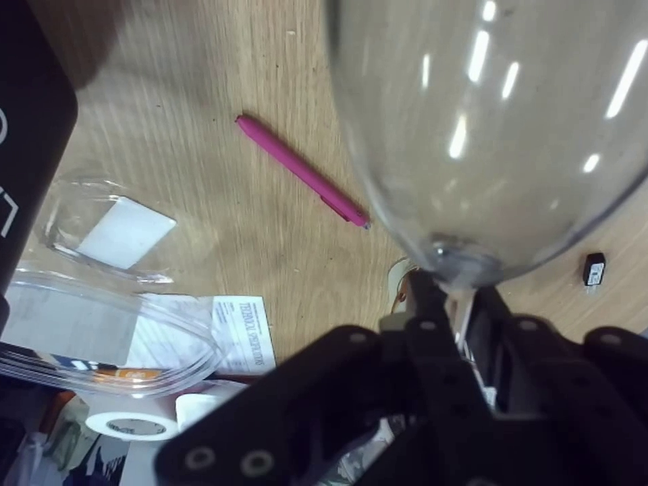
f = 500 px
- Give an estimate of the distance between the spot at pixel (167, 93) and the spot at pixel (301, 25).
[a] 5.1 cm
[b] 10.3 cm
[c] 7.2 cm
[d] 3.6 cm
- b
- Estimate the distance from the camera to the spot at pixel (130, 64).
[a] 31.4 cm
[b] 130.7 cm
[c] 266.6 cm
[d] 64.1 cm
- a
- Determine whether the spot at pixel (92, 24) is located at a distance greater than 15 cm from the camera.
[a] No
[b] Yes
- b
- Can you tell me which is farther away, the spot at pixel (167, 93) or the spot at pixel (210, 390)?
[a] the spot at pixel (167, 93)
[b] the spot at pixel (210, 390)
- b
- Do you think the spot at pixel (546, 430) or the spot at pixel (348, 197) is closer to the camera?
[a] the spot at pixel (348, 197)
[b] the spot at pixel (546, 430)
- b
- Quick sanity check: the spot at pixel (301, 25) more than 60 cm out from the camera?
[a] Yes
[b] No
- b
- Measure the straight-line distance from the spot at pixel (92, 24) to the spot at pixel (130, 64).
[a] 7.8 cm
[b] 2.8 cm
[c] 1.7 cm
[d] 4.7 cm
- b
